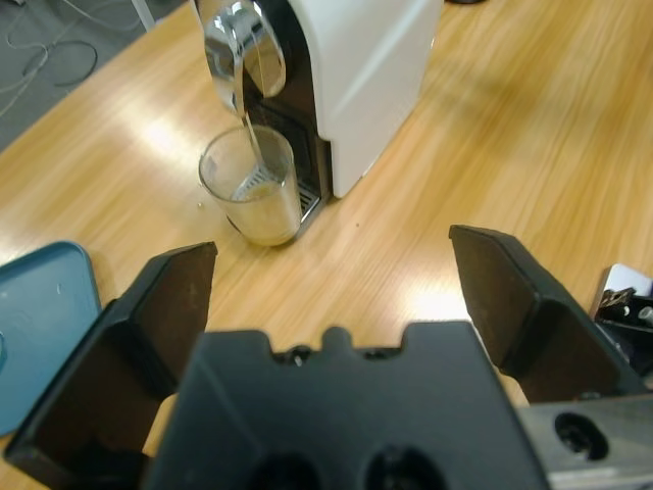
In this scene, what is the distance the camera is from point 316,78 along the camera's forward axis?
0.189 meters

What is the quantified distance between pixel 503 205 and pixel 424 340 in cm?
34.0

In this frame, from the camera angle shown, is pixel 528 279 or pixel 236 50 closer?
pixel 528 279

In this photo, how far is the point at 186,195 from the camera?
352mm

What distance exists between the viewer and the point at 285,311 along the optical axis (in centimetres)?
30.1

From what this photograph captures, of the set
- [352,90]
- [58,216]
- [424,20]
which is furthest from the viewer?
[58,216]

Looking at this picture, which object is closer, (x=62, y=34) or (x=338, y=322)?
(x=338, y=322)

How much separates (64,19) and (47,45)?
23.2 centimetres

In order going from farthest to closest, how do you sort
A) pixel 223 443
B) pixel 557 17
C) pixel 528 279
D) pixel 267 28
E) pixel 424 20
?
pixel 557 17 > pixel 424 20 > pixel 267 28 > pixel 528 279 > pixel 223 443

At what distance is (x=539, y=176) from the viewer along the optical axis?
35.0 centimetres

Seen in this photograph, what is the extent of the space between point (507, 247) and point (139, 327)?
0.333ft

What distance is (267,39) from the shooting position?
0.566 ft

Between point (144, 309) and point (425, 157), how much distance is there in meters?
0.357

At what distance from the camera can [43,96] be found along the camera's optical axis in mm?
1480

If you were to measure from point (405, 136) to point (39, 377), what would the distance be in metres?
0.466

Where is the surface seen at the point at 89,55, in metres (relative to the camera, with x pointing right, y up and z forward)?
(-1.310, 1.122, 1.576)

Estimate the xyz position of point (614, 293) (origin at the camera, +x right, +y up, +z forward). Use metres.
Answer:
(0.261, -0.027, 0.277)

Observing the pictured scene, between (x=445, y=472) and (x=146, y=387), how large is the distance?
0.251 ft

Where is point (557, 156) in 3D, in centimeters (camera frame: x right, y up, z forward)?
(26.8, 12.9, 35.8)

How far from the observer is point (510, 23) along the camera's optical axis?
0.447 m

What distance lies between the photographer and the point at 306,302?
304 millimetres

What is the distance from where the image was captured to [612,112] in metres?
0.380

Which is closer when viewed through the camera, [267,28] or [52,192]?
[267,28]
